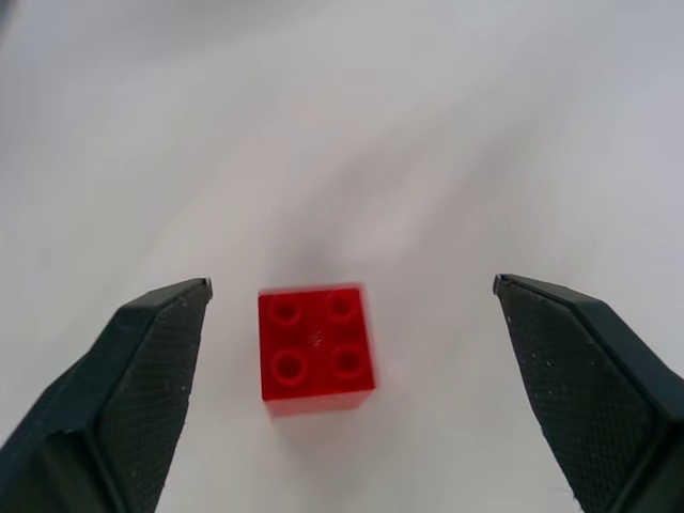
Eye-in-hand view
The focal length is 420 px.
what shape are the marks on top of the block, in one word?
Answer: circles
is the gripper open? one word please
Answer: yes
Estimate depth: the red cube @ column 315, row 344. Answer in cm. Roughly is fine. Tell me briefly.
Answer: The camera is separated from the red cube @ column 315, row 344 by 12 cm.
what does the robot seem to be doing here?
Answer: it seems to be lining up its open gripper to pick up a small block.
